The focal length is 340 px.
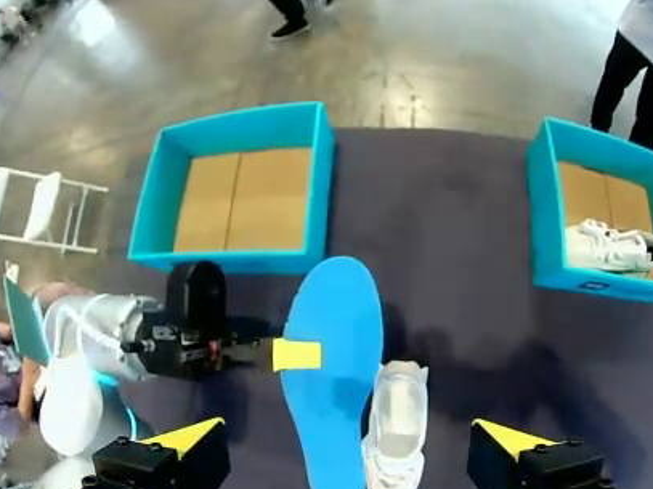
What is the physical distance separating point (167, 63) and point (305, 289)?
2.749 metres

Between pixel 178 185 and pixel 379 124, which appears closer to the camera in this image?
pixel 178 185

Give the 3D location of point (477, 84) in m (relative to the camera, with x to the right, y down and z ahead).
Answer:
(0.813, -0.942, 1.624)

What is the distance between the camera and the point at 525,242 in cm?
58.4

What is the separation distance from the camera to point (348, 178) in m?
0.692

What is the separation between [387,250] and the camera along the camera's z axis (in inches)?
24.90

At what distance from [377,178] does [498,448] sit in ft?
2.077

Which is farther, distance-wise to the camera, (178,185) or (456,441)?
(178,185)

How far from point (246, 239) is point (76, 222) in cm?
202.2

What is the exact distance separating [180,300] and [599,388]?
0.737m

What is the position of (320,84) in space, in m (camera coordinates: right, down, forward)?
(-0.049, -0.929, 1.794)

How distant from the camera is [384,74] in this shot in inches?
68.47

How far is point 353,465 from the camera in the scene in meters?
0.272

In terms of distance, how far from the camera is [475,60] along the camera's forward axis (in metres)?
1.681

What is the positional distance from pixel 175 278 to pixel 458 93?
1796 millimetres

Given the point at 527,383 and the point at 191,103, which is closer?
the point at 527,383

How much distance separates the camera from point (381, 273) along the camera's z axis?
2.043ft

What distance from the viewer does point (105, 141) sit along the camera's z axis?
210.9cm

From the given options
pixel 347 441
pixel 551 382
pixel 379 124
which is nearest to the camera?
pixel 347 441

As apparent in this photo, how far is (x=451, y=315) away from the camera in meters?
0.575

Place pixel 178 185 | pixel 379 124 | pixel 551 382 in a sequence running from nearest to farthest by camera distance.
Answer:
pixel 551 382 < pixel 178 185 < pixel 379 124

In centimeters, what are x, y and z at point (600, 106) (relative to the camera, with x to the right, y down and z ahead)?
(124.2, -72.8, 110.3)

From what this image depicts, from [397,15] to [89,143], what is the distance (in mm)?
2465
